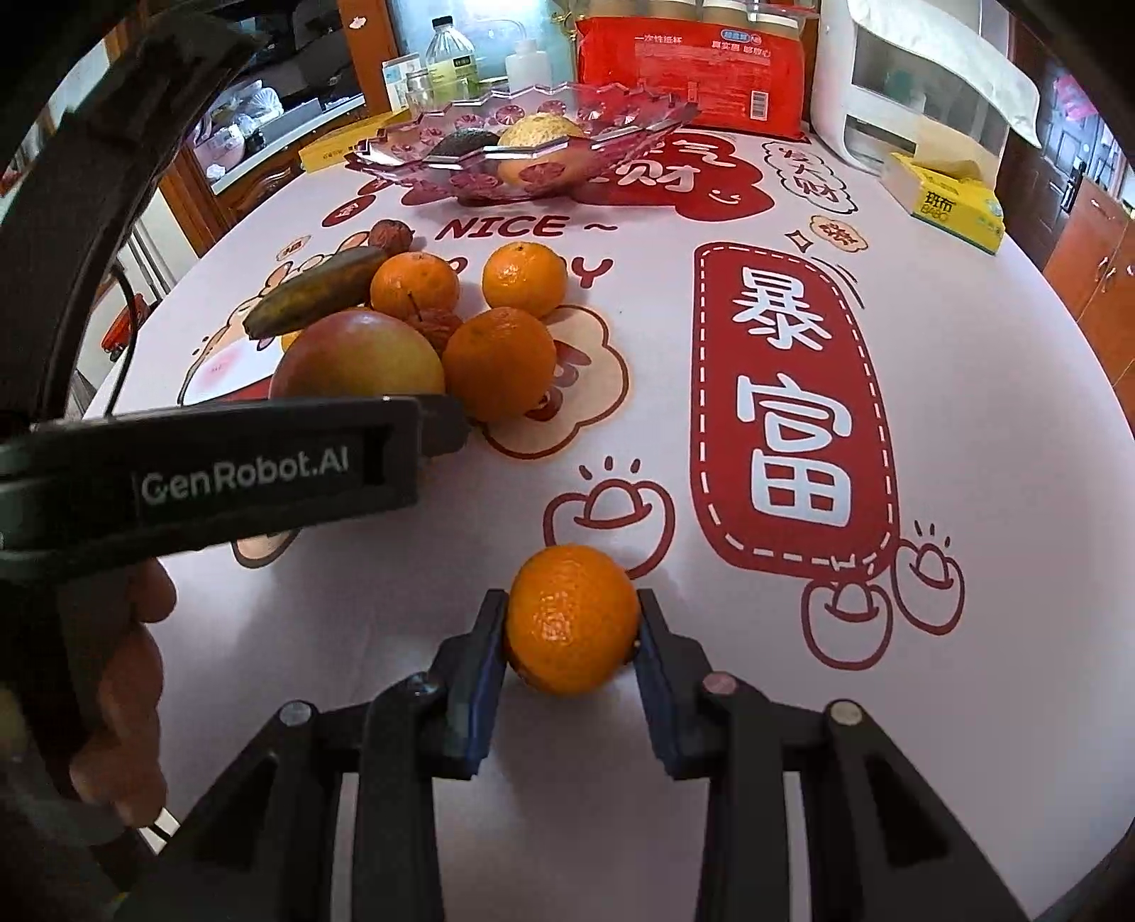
I need the width of the small orange located at column 573, row 603.
[a] 14.1 centimeters [b] 6.7 centimeters [c] 1.5 centimeters [d] 3.1 centimeters
Answer: d
In this image, which is closer: the yellow box located at column 325, row 152 or the small orange located at column 573, row 603?
[a] the small orange [b] the yellow box
Answer: a
I'd like to know the distance between the yellow box located at column 325, row 152 and the small orange located at column 573, row 603.
[a] 452.7 centimeters [b] 249.6 centimeters [c] 137.6 centimeters [d] 75.9 centimeters
Answer: d
